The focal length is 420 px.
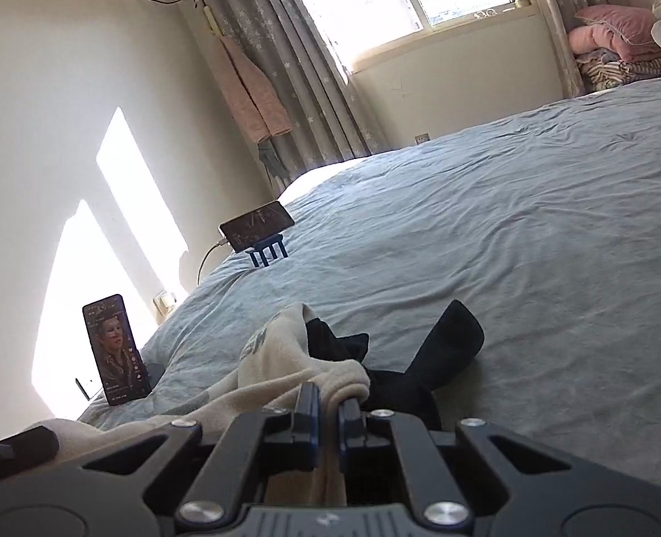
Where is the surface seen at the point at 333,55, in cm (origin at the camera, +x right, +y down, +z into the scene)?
(1.8, -126.6, 225.1)

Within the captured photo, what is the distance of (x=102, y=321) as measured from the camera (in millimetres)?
574

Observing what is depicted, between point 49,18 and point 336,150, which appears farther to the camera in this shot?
point 336,150

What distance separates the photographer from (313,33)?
86.46 inches

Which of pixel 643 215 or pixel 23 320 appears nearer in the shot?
pixel 643 215

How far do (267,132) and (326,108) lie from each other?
0.39m

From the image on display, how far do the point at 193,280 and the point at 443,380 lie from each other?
1.71m

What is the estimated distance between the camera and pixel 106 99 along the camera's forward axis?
61.88 inches

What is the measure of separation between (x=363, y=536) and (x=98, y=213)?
1.67 m

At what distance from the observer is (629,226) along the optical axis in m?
0.42

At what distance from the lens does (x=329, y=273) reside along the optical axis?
0.70 meters

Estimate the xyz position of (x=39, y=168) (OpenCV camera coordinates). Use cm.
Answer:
(-102.3, -36.9, 118.3)

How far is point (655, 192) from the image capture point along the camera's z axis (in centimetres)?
46.0

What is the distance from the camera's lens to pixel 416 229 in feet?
2.35

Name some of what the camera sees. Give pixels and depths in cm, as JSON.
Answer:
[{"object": "wide bed", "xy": [572, 267], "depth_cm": 41.0}]

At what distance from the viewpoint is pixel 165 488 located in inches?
2.36

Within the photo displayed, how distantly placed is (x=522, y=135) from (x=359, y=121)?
4.816ft

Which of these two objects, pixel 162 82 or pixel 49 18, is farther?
pixel 162 82
